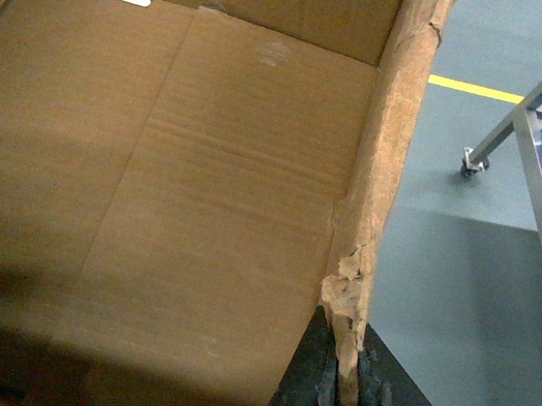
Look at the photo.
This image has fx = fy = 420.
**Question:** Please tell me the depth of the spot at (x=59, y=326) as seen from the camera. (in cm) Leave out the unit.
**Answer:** 23.9

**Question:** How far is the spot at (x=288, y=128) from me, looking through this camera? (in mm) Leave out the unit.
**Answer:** 300

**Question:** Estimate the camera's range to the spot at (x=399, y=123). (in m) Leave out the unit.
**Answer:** 0.114

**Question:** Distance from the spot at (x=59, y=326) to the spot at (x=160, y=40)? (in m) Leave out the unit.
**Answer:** 0.213

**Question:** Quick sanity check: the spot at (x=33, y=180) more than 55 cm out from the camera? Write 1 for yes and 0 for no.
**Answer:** 0

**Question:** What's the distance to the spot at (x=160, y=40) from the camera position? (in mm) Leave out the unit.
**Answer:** 322

